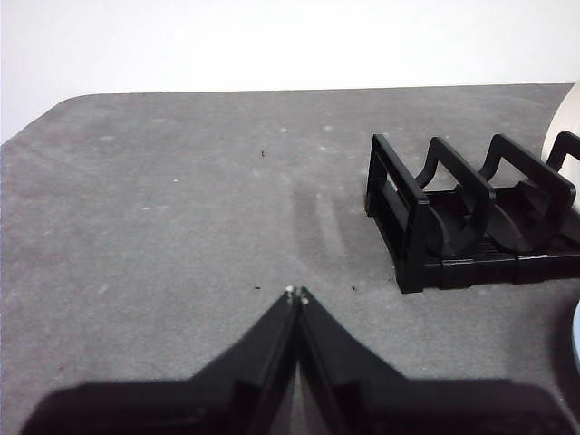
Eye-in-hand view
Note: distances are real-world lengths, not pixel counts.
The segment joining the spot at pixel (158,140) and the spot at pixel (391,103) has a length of 37 cm.
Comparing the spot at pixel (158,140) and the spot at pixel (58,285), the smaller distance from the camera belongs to the spot at pixel (58,285).
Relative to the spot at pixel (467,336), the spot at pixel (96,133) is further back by 30 cm.
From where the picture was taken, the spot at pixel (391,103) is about 68 cm away.
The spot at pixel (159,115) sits 63 cm from the camera.
